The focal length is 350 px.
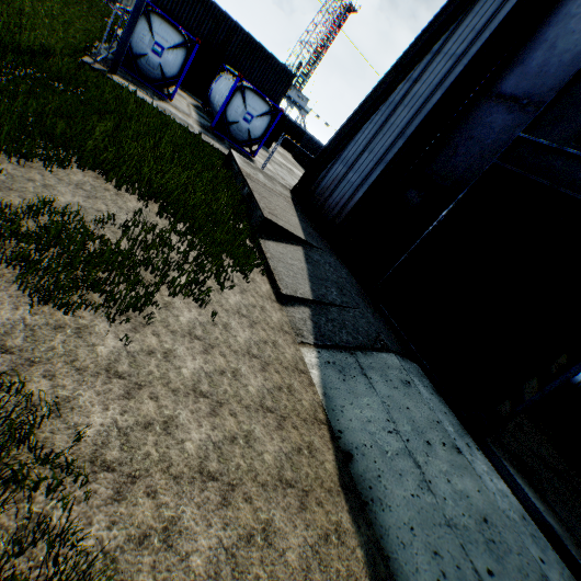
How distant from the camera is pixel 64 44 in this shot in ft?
41.1

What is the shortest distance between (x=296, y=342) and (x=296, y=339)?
11 centimetres

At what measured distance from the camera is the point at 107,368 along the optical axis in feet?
11.7

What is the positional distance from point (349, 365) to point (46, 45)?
13320 millimetres

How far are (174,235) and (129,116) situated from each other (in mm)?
5825

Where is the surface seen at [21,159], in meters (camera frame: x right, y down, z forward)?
(-4.38, -2.12, 5.62)

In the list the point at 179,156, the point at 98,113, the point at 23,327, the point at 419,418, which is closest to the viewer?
the point at 23,327

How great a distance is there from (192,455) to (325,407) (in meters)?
2.65

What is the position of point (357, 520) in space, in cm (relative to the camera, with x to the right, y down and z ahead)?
(80, 276, 412)

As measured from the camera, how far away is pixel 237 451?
3796mm

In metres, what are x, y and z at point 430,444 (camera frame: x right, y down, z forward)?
(2.25, 2.50, 5.67)

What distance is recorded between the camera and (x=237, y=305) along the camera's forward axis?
20.8ft

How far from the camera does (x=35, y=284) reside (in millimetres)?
3583

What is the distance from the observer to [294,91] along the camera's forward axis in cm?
7073

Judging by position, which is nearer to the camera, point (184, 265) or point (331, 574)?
point (331, 574)

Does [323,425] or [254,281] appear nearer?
[323,425]

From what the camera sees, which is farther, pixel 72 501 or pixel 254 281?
pixel 254 281

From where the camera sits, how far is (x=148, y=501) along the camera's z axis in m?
2.81

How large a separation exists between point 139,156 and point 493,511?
389 inches

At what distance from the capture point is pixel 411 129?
11.7 m

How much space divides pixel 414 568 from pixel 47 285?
17.2ft

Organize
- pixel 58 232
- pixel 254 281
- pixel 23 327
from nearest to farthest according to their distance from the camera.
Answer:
pixel 23 327, pixel 58 232, pixel 254 281

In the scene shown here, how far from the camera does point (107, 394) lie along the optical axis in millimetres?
3344
